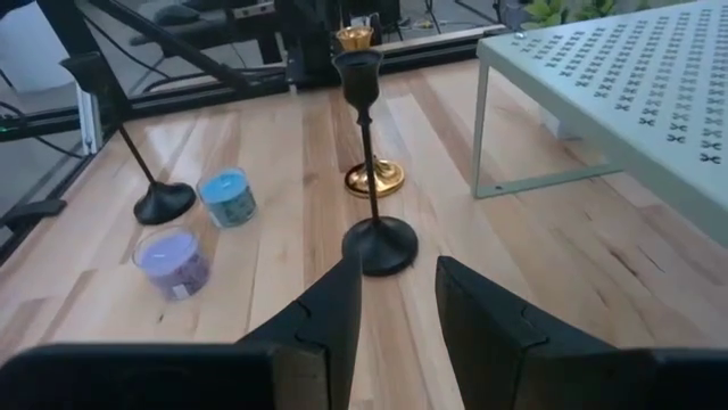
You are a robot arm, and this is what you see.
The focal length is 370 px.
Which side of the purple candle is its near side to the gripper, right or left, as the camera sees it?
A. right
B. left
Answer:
A
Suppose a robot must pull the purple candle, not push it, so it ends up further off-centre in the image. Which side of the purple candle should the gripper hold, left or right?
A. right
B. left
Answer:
B
